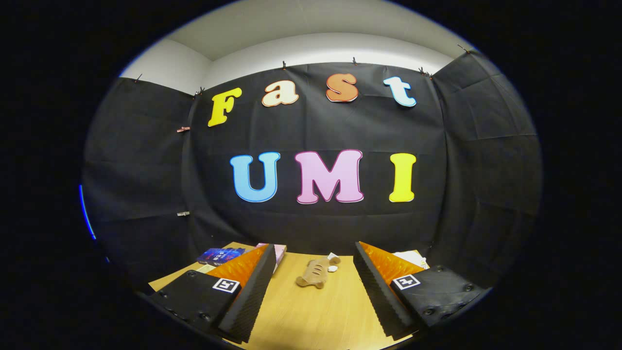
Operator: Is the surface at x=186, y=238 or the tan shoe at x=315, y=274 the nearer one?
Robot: That's the tan shoe at x=315, y=274.
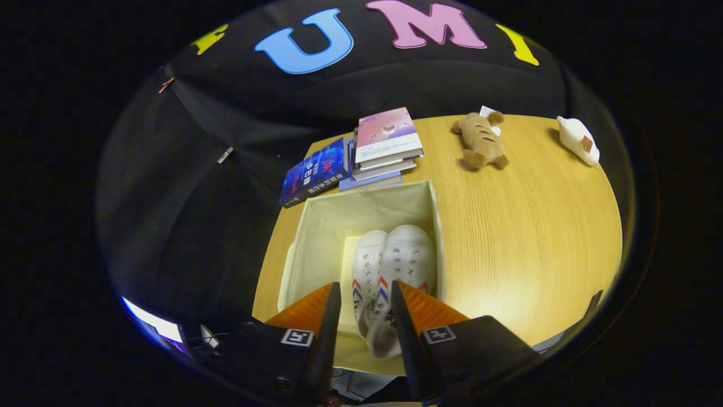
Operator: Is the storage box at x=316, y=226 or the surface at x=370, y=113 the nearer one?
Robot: That's the storage box at x=316, y=226.
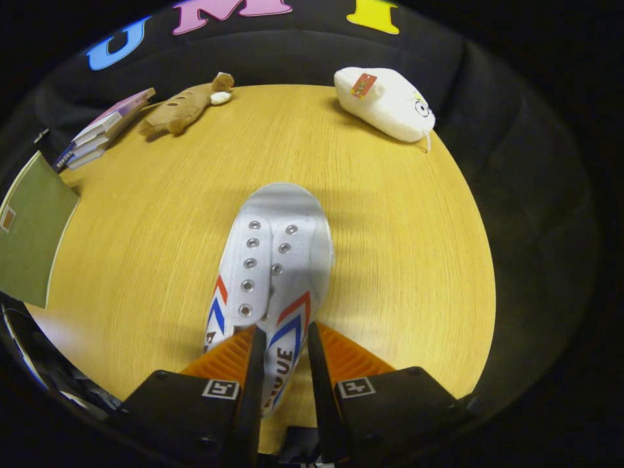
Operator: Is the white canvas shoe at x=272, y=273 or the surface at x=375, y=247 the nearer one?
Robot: That's the white canvas shoe at x=272, y=273.
